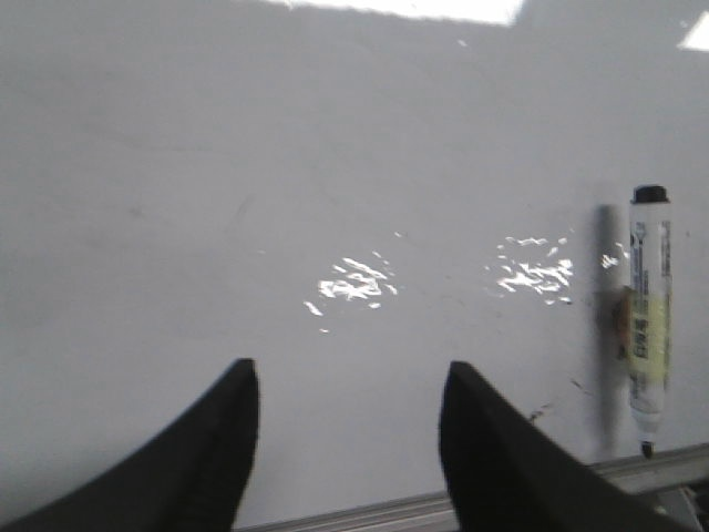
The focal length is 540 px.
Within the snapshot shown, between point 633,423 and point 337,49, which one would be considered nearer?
point 337,49

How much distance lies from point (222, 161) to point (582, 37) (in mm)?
182

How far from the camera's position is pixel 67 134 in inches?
7.86

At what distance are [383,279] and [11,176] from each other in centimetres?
14.7

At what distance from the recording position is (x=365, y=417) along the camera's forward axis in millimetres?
241

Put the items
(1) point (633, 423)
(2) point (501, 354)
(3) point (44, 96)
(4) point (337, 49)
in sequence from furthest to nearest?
(1) point (633, 423) → (2) point (501, 354) → (4) point (337, 49) → (3) point (44, 96)

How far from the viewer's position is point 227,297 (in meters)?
0.220

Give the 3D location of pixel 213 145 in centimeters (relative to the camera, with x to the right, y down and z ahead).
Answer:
(-5.6, -3.9, 21.5)

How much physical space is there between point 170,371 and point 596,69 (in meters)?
0.239

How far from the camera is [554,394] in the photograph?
270 millimetres

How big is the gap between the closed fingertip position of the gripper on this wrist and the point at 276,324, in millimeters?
115

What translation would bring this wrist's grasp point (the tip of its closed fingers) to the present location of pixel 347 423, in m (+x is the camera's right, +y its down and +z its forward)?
(-0.003, 0.045, 0.122)

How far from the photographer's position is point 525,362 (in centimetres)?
26.5

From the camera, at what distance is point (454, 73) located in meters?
0.245

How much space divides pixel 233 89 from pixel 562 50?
0.157 metres

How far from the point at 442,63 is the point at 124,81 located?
0.432 ft

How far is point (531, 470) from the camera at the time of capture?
9.1 centimetres

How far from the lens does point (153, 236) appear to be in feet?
0.690

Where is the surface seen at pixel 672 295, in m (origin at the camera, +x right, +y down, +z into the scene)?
(0.168, 0.027, 0.292)

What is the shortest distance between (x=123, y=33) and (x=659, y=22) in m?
0.253

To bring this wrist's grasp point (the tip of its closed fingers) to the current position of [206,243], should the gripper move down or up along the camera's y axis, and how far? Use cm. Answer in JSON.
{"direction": "up", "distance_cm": 3.3}

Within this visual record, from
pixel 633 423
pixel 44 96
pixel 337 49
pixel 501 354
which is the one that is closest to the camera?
pixel 44 96

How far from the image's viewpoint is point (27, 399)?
0.656ft

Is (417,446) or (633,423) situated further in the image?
(633,423)

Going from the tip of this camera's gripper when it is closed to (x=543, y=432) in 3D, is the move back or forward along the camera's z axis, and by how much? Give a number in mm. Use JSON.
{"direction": "back", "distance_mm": 30}

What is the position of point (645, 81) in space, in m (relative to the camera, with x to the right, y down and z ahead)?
(0.146, -0.082, 0.278)

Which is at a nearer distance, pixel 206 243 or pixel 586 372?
pixel 206 243
